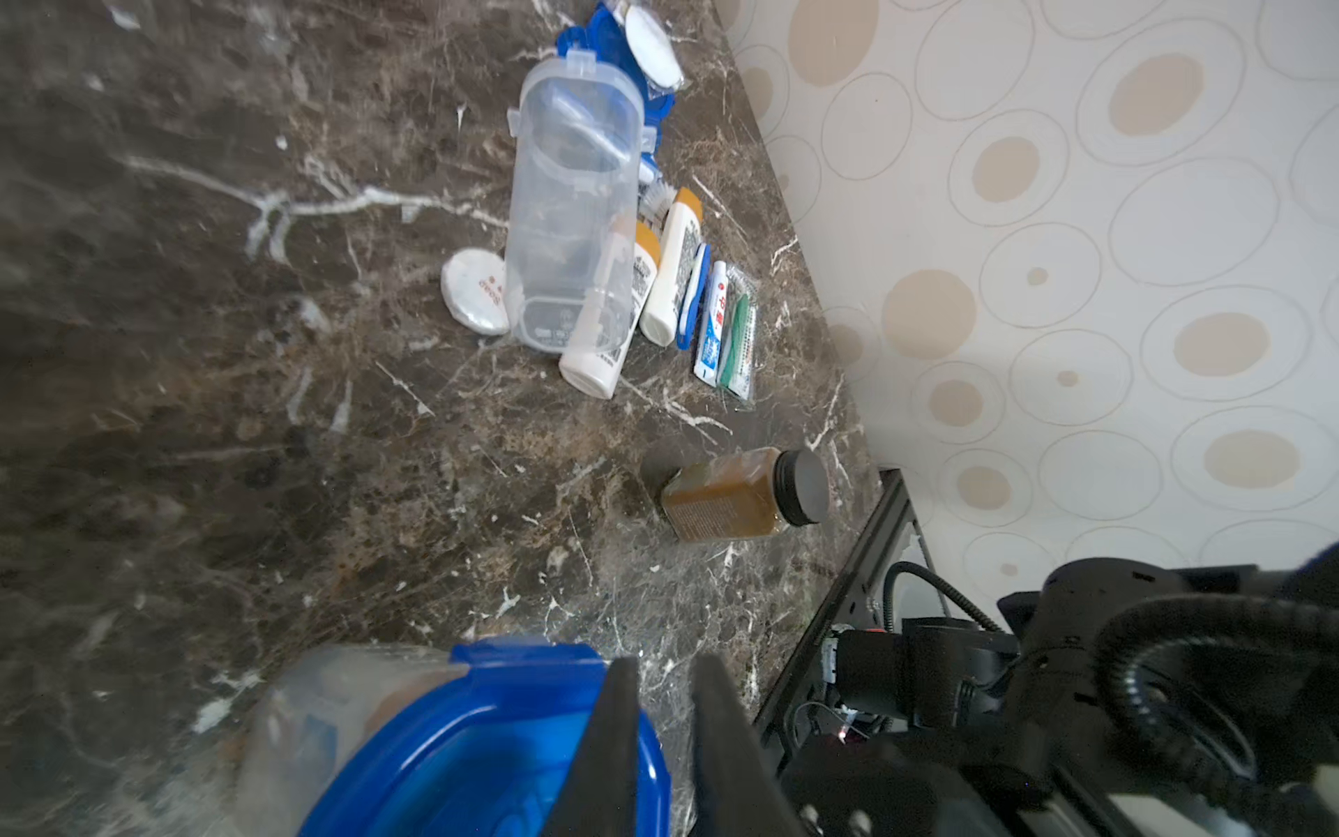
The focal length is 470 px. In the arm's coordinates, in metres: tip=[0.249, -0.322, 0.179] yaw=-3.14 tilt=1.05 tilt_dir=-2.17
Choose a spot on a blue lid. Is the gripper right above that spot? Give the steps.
Blue lid: at (477, 746)
Spot straight below the gripper: (584, 668)
Offset right in the picture ~ -0.029 m
Offset up in the picture ~ -0.009 m
Picture right, in the arm's axes = (cos(yaw), sin(yaw)) = (cos(-3.14), sin(-3.14)) = (-1.000, -0.002)
Picture up, in the arm's axes = (-sin(yaw), cos(yaw)) = (0.002, -1.000)
Move = offset right * picture right + offset up * picture up = -0.029 * (-1.000, -0.002) + (-0.009) * (0.002, -1.000) = (0.029, 0.009) m
New position = tip + move = (0.249, -0.322) + (0.029, 0.009) = (0.278, -0.313) m
Length of the move = sqrt(0.029**2 + 0.009**2) = 0.030 m
Lined up (within 0.02 m)? 0.030 >= 0.02, so no
